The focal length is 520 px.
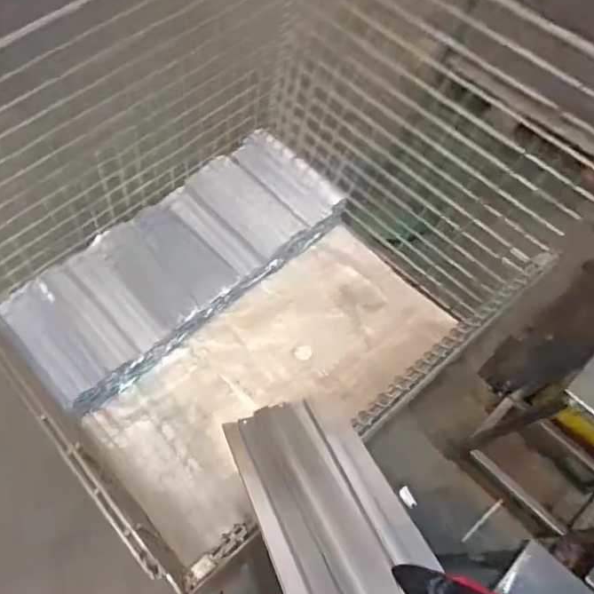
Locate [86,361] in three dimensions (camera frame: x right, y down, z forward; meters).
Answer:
(-0.506, 0.156, 1.145)

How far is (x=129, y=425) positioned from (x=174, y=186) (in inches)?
25.27

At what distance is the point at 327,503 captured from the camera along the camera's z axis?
1.614 feet

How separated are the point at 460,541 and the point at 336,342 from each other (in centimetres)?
56.6

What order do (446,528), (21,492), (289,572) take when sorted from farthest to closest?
(446,528)
(21,492)
(289,572)

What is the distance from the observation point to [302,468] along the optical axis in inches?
21.28

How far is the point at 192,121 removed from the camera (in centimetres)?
128.8

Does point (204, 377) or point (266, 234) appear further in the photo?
point (266, 234)

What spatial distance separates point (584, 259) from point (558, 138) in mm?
896

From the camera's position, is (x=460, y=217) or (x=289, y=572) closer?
(x=289, y=572)

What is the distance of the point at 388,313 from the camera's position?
1.430 meters

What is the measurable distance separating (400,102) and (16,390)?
107.7 cm

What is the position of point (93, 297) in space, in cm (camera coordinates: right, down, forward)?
(-50.6, 0.5, 119.8)

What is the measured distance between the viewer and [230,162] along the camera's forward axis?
56.33 inches

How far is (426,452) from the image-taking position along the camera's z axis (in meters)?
1.404

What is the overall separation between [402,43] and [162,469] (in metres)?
1.035

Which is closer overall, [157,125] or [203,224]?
[157,125]

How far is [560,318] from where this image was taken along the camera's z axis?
55.62 inches

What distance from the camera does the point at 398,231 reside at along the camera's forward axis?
1450 millimetres

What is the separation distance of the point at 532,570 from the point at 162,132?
1110 mm

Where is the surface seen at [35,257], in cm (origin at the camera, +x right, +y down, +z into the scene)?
(-62.4, -9.4, 114.0)

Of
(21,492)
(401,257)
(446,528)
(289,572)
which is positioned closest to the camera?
(289,572)

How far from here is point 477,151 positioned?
3.883 feet
